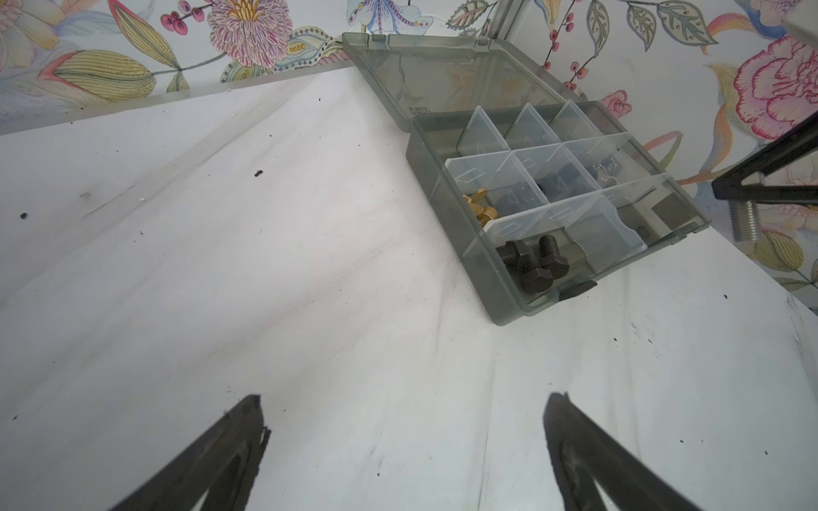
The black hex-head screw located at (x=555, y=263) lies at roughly 10.2 inches from the camera.
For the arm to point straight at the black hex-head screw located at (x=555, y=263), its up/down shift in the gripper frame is 1.6 inches down.
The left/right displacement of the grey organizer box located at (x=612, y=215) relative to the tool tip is 7.7 inches to the right.
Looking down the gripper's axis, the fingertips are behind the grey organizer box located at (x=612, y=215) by 7.6 inches.
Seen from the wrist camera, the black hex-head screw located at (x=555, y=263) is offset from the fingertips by 5.3 inches to the right.
